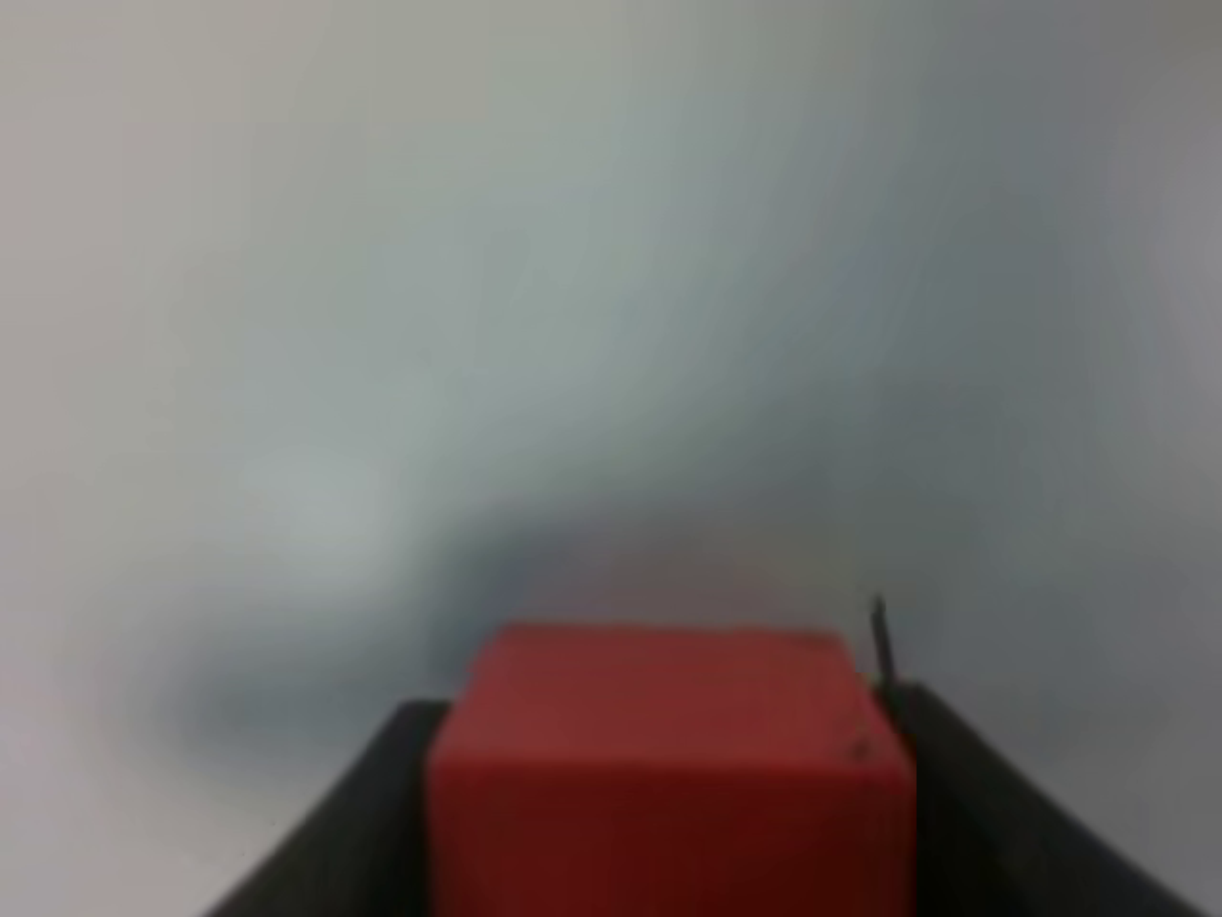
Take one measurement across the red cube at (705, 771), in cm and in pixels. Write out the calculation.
Real size ≈ 3.9 cm
Edges: (428, 771), (913, 771)
Size in pixels = 913 − 428 = 485 px
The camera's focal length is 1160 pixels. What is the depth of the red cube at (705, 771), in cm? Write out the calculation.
Distance = focal length × real size / size in pixels = 1160 × 3.9 / 485 = 9.3 cm
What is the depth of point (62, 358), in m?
0.131
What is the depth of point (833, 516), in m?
0.130
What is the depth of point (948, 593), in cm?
13.1
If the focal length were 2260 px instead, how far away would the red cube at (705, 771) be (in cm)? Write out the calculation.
Distance = focal length × real size / size in pixels = 2260 × 3.9 / 485 = 18.2 cm
